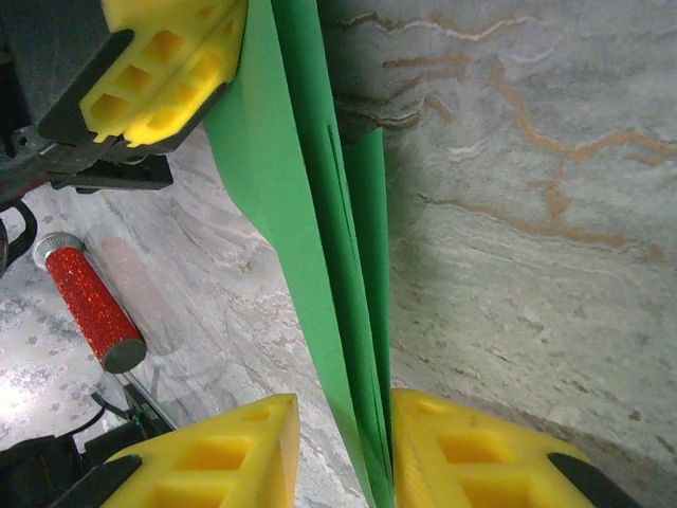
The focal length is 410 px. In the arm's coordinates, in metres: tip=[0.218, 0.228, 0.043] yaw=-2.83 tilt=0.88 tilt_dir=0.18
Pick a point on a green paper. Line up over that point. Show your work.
Green paper: at (271, 129)
Going straight down, the gripper lands at: (366, 398)
Error right in the image ~ -0.041 m
Error up in the image ~ 0.059 m
Image right, in the arm's axes = (cos(yaw), sin(yaw)) = (cos(-2.83), sin(-2.83)) = (-0.952, -0.307)
Image up, in the arm's axes = (-sin(yaw), cos(yaw)) = (0.307, -0.952)
Move = error right * image right + error up * image up = -0.041 * (-0.952, -0.307) + 0.059 * (0.307, -0.952) = (0.057, -0.044) m
New position = tip + move = (0.218, 0.228) + (0.057, -0.044) = (0.275, 0.184) m
Length of the move = sqrt(0.057**2 + (-0.044)**2) = 0.072 m
Lined up to begin with (within 0.02 m)? 0.072 >= 0.02, so no
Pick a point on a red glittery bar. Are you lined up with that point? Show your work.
Red glittery bar: at (104, 325)
Going straight down, the gripper lands at: (366, 398)
Error right in the image ~ -0.339 m
Error up in the image ~ -0.119 m (as if seen from straight overhead; perspective puts the point's pixel above the landing spot)
Image right, in the arm's axes = (cos(yaw), sin(yaw)) = (cos(-2.83), sin(-2.83)) = (-0.952, -0.307)
Image up, in the arm's axes = (-sin(yaw), cos(yaw)) = (0.307, -0.952)
Move = error right * image right + error up * image up = -0.339 * (-0.952, -0.307) + (-0.119) * (0.307, -0.952) = (0.286, 0.217) m
New position = tip + move = (0.218, 0.228) + (0.286, 0.217) = (0.504, 0.445) m
Length of the move = sqrt(0.286**2 + 0.217**2) = 0.359 m
Lined up (within 0.02 m)? 0.359 >= 0.02, so no
